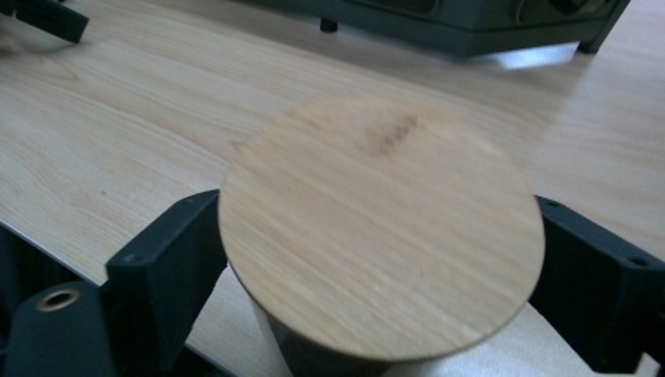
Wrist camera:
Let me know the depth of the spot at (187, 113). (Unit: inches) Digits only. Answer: 8.3
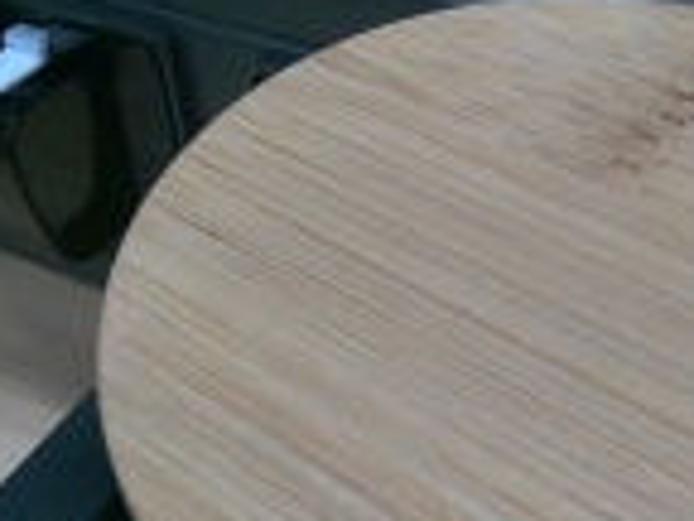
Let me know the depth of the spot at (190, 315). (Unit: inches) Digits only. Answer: 2.8
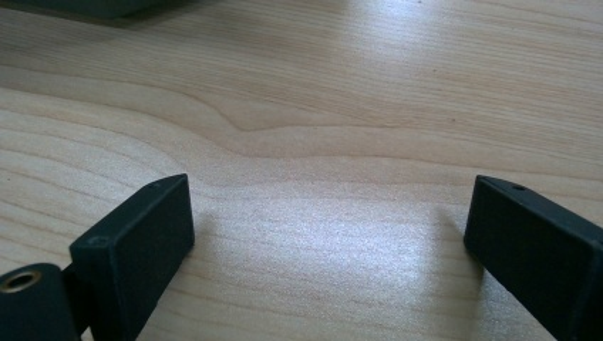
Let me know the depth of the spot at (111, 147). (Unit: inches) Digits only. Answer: 5.2
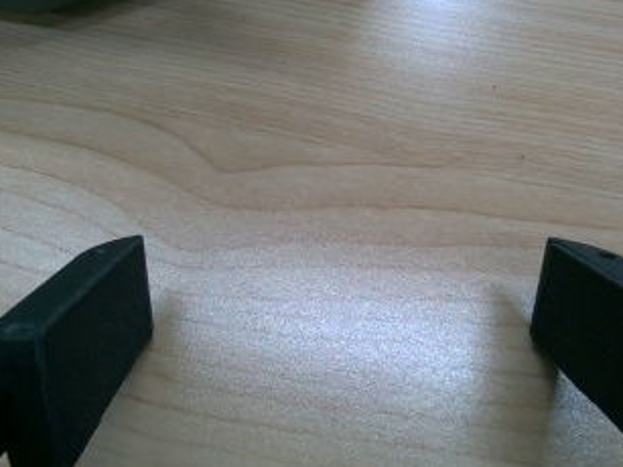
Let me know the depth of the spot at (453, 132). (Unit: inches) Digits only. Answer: 5.7
